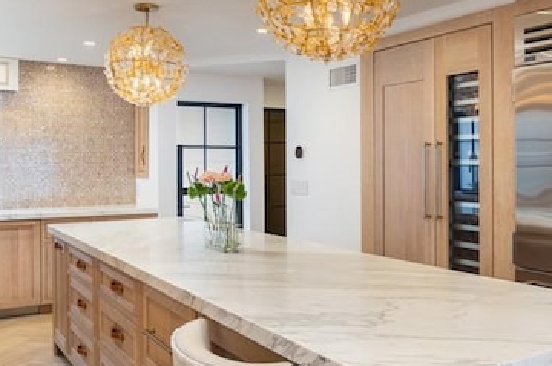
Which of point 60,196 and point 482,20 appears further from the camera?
point 60,196

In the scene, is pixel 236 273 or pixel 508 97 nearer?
pixel 236 273

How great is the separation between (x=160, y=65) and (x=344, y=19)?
1679mm

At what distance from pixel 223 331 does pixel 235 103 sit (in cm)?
480

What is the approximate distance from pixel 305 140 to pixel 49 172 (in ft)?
8.25

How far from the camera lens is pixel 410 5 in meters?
3.80

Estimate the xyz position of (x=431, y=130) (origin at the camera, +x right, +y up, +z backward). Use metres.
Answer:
(1.03, 0.34, -3.99)

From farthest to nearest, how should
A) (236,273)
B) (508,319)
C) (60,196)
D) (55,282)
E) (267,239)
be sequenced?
1. (60,196)
2. (55,282)
3. (267,239)
4. (236,273)
5. (508,319)

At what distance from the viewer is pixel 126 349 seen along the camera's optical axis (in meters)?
2.73

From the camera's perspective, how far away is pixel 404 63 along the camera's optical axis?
13.8 feet

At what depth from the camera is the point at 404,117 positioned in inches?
166

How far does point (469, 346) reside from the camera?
4.62 ft

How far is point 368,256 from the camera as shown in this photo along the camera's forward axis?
2748 mm

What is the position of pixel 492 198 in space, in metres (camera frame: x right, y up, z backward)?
(1.30, -0.09, -3.59)

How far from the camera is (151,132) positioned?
6183 millimetres

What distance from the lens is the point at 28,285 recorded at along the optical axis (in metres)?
5.41

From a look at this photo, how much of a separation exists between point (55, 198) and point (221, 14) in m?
2.85

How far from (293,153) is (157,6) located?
1960 millimetres

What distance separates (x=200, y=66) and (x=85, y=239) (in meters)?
2.91

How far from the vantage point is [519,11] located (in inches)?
133

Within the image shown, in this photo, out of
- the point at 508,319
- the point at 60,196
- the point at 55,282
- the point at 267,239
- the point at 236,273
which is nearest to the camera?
the point at 508,319

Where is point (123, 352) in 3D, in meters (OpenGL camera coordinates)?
(-0.67, -0.75, -2.78)

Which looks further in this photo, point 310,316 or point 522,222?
point 522,222
